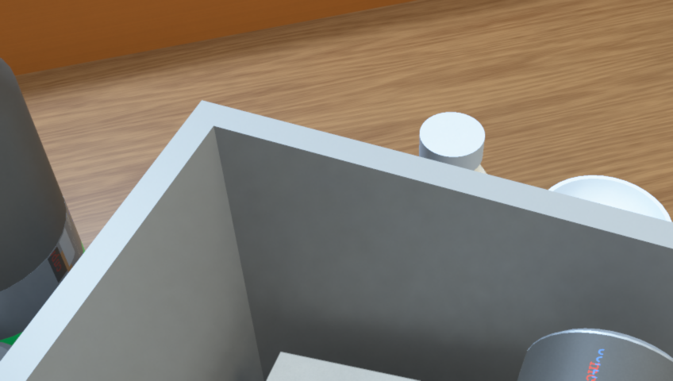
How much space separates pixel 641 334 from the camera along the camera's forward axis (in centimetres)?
35.5

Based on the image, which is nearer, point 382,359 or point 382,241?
point 382,241

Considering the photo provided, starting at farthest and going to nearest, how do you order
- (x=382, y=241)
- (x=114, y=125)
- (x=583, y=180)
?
(x=114, y=125)
(x=583, y=180)
(x=382, y=241)

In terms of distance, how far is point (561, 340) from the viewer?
1.052 ft

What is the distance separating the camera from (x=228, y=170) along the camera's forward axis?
1.273ft

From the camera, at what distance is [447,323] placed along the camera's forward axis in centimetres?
40.4

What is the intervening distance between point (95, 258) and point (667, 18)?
23.76 inches

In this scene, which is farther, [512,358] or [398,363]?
[398,363]

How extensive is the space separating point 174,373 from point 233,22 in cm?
43.4

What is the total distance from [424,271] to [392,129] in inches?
12.29

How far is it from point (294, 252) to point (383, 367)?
87 millimetres

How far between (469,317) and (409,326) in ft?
0.117

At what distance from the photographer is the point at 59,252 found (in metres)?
0.419

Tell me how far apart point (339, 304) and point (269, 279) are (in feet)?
0.123

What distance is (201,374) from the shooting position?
0.428 meters

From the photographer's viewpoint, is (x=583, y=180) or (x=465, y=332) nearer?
(x=465, y=332)

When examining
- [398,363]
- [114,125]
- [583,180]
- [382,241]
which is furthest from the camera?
[114,125]

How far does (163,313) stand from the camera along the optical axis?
37.2cm

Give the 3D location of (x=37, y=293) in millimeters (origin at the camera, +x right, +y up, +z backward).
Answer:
(-140, -48, -414)

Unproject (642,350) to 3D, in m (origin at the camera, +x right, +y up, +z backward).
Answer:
(0.107, -0.056, -0.308)

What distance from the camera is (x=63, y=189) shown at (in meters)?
0.656

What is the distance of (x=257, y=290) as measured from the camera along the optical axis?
1.479 ft

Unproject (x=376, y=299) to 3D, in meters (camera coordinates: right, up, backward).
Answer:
(0.019, -0.051, -0.413)
